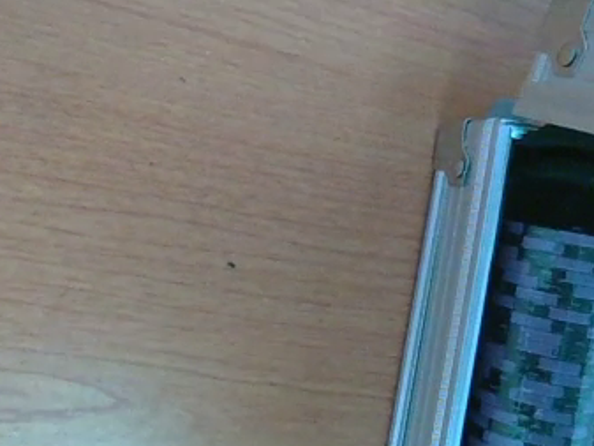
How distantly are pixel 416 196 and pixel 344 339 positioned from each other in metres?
0.049

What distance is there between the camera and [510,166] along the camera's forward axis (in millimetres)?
188

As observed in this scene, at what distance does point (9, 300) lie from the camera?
17.7cm

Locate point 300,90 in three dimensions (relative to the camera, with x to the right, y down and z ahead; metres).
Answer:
(0.001, -0.038, 0.197)

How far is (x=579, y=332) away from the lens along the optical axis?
0.614ft

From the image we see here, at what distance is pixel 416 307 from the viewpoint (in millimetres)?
213

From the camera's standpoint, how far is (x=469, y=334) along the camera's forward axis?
18.8 centimetres

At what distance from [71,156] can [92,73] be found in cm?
2.2

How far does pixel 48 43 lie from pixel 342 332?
0.384 feet

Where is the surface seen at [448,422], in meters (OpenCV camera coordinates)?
(0.041, 0.054, 0.191)

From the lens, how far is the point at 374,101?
20.6cm

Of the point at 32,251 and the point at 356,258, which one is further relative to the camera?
the point at 356,258

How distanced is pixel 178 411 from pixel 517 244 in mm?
106

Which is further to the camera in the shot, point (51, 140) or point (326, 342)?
point (326, 342)

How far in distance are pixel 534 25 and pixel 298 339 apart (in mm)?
127

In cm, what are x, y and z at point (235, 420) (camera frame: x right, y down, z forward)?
(-1.8, 5.7, 20.3)

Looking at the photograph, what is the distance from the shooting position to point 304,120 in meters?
0.199

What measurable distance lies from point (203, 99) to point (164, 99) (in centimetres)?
1.1

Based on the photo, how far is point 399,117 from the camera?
209mm

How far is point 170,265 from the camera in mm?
191

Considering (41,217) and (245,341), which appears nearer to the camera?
(41,217)
